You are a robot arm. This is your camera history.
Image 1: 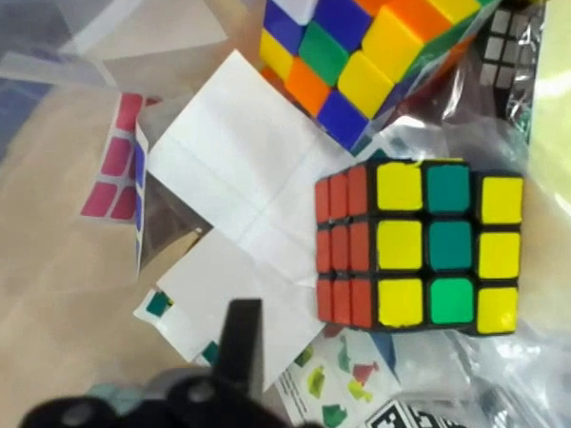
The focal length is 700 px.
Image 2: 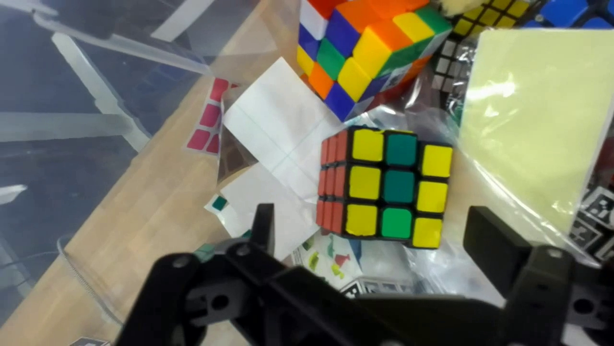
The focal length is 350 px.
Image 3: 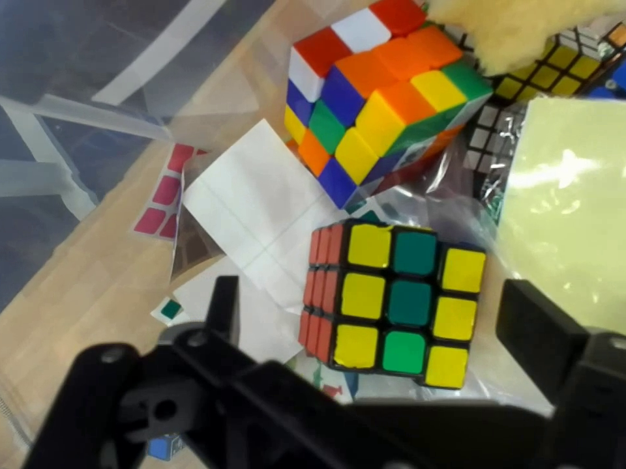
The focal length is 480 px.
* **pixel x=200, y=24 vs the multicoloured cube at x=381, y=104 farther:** multicoloured cube at x=381, y=104
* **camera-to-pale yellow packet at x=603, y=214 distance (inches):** 6.6
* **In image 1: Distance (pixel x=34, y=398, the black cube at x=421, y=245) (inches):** 13.4
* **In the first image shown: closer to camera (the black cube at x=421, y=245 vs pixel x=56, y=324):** black cube at x=421, y=245
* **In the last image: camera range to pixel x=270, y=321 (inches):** 8.8
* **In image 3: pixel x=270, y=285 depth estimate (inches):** 8.9
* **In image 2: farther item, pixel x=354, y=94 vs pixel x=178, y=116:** pixel x=178, y=116
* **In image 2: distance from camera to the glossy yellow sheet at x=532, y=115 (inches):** 6.5
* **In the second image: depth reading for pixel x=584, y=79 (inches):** 5.9
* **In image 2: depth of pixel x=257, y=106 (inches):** 8.6
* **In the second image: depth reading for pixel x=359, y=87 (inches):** 7.2
